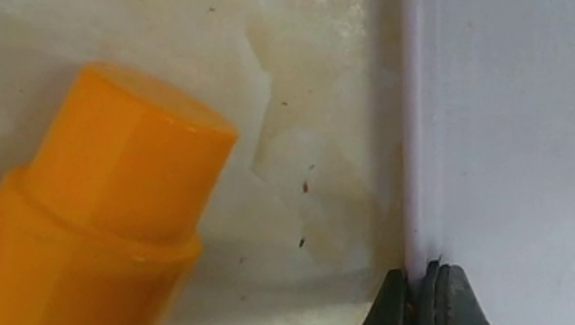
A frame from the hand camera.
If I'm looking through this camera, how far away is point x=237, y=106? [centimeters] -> 13.2 cm
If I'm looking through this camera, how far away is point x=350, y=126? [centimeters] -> 13.6 cm
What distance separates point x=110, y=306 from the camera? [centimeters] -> 11.3 cm
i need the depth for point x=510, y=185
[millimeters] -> 143 mm
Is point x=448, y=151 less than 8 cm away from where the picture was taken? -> no
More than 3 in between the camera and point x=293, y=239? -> yes
